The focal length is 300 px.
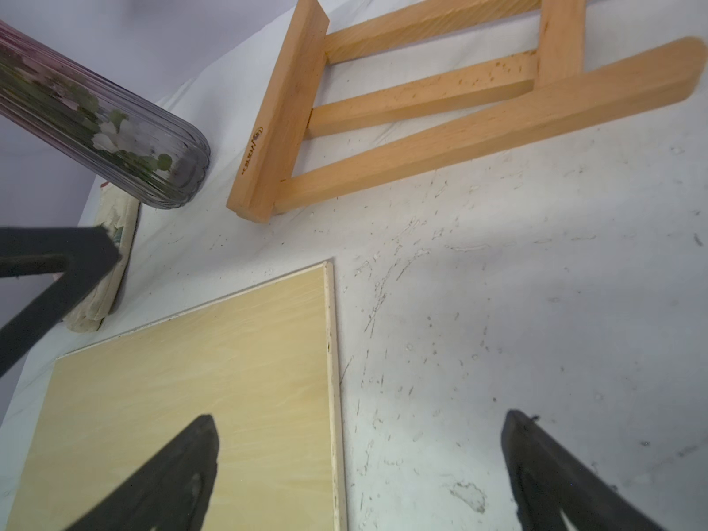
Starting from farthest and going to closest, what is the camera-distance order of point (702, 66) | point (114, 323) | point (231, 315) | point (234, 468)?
1. point (114, 323)
2. point (231, 315)
3. point (234, 468)
4. point (702, 66)

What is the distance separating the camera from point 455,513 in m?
0.138

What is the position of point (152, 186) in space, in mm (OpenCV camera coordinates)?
(-218, -80, 321)

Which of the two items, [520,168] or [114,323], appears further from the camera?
[114,323]

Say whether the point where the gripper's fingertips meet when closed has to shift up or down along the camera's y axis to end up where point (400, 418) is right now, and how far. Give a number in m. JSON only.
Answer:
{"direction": "down", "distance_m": 0.028}

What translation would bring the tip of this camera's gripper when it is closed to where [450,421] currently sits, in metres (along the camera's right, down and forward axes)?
(0.047, 0.023, 0.053)

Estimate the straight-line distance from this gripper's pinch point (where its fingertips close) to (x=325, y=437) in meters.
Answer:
0.095

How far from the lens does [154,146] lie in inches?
11.83

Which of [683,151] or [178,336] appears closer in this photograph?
[683,151]

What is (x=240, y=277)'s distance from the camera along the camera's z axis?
265 mm

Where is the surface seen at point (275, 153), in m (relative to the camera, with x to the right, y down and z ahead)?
(-0.061, -0.082, 0.231)

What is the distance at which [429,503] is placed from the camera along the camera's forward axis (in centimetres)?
14.4

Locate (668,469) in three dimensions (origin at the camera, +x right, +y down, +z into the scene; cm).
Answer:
(11.4, 6.9, 10.9)

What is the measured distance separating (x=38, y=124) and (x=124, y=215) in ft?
0.543

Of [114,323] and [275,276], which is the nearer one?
[275,276]

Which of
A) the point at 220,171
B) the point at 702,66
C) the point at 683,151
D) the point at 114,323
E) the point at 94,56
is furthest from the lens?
the point at 94,56

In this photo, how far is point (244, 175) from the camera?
219 millimetres

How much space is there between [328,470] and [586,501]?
0.463ft

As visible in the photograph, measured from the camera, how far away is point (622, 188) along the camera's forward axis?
13.9cm

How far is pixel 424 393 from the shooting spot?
159 mm

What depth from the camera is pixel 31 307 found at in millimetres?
103

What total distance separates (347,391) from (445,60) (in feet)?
0.744

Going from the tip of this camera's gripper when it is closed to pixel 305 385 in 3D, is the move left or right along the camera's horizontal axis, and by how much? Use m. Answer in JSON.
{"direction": "left", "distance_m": 0.032}

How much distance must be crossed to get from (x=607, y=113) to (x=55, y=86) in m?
0.392

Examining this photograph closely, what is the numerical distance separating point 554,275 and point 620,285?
0.024 meters

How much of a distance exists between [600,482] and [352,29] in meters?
0.303

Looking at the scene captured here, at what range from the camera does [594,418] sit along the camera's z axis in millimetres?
123
